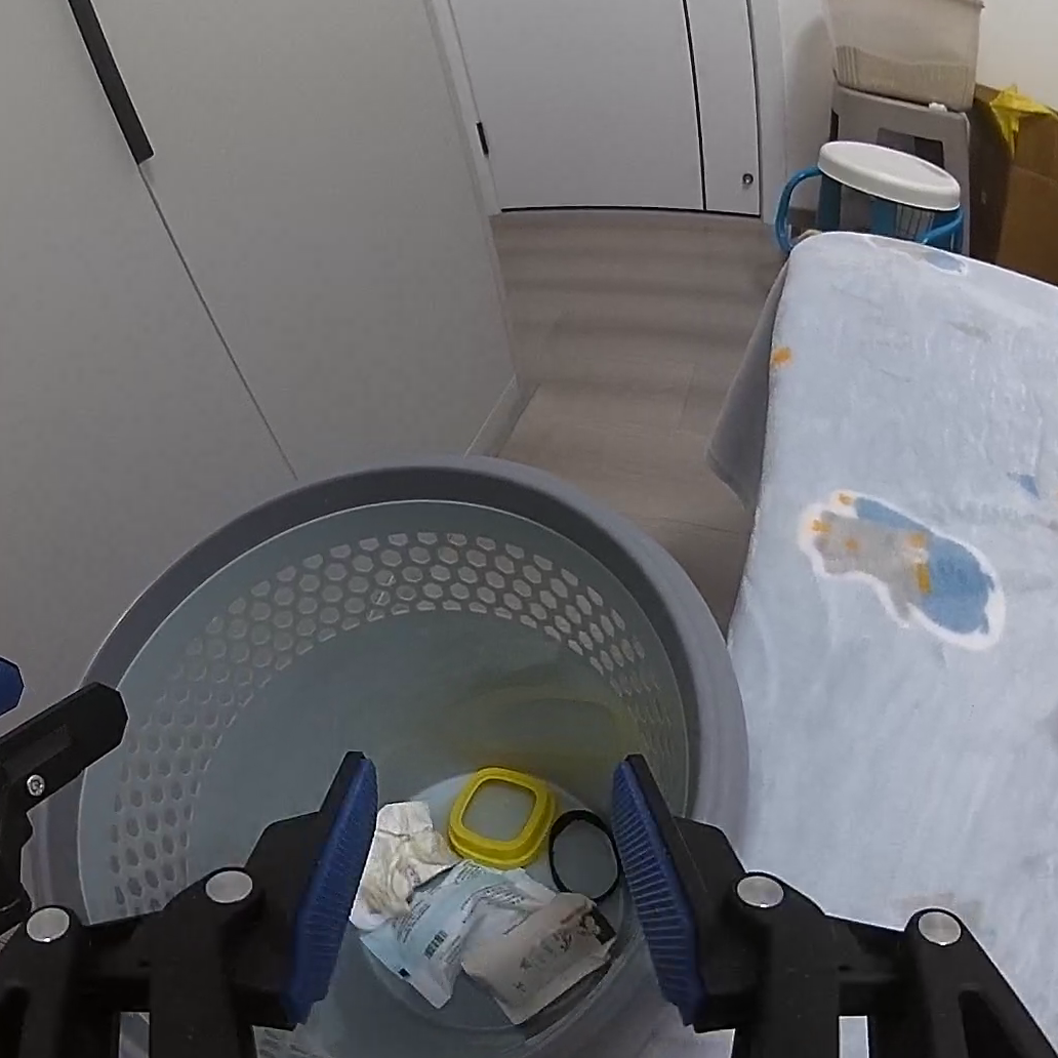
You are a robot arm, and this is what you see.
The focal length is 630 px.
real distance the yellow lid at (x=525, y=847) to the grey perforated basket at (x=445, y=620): 7in
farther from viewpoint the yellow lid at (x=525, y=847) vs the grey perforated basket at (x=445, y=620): the yellow lid
